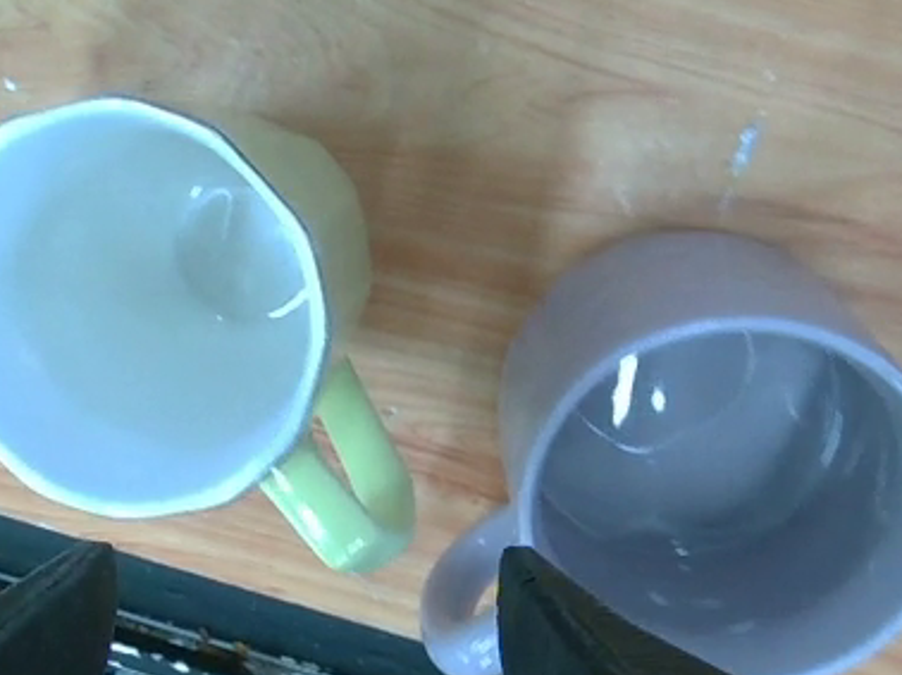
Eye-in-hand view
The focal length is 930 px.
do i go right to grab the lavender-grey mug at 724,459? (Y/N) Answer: Y
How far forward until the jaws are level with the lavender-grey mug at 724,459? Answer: 9.3 centimeters
